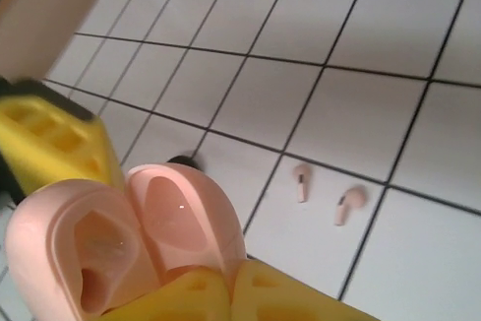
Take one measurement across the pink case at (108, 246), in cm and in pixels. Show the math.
Actual span ≈ 4.8 cm
Edge pixels: (15, 280), (230, 204)
Span in the image = sqrt((230 - 15)^2 + (280 - 204)^2) = 228 px
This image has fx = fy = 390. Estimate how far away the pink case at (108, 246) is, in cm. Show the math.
Depth = focal length * actual span / span in the image = 390 * 4.8 / 228 = 8.2 cm
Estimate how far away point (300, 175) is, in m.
0.337
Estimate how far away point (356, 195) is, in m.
0.312
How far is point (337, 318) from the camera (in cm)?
6.5
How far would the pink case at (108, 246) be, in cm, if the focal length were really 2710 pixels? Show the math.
Depth = focal length * actual span / span in the image = 2710 * 4.8 / 228 = 57.1 cm
